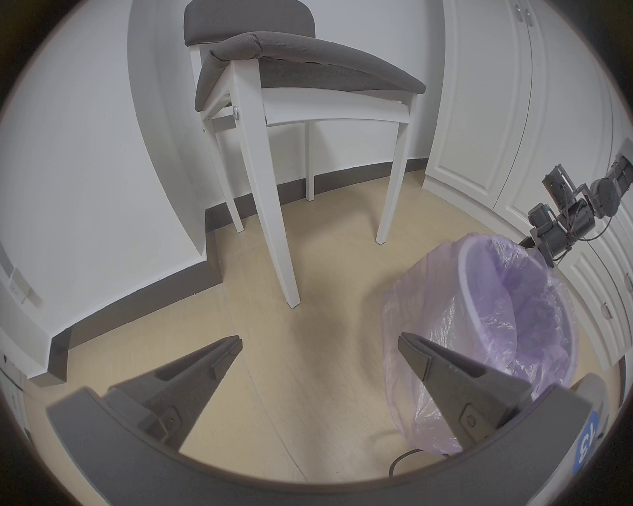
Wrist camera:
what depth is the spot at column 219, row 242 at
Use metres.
Around 0.557 metres.

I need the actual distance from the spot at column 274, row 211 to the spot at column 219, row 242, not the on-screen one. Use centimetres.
Just about 45.1 centimetres.

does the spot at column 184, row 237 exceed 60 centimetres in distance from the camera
No

